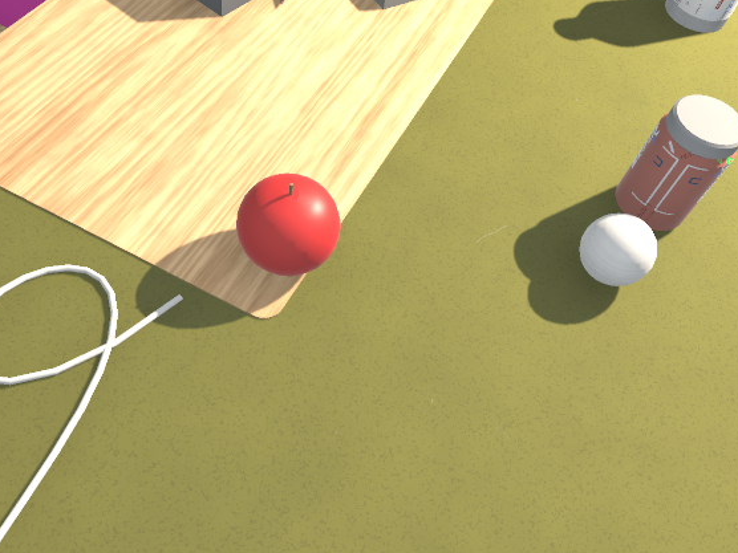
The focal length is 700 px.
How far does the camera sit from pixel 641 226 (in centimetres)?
52.6

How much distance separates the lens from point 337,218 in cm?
49.7

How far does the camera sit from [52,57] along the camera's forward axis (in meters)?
0.62

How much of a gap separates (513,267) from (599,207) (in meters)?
0.11

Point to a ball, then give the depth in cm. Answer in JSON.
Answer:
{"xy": [617, 249], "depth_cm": 52.0}

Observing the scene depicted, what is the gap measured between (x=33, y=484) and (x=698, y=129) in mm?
513

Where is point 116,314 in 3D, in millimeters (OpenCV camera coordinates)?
(-175, 27, 482)

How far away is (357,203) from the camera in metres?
0.57

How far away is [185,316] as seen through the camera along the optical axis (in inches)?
19.43

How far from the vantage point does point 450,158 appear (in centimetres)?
61.6

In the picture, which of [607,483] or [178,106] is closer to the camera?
[607,483]

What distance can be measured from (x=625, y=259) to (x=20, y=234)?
17.57 inches

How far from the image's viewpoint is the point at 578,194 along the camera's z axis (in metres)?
0.61

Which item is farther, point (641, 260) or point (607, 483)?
point (641, 260)

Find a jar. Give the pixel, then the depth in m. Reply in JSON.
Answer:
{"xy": [681, 161], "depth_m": 0.533}

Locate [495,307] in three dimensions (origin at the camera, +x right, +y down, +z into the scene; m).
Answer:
(0.097, 0.023, 0.535)

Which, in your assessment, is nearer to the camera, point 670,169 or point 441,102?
point 670,169

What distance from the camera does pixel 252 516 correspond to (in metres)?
0.42

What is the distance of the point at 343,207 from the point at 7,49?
333 millimetres
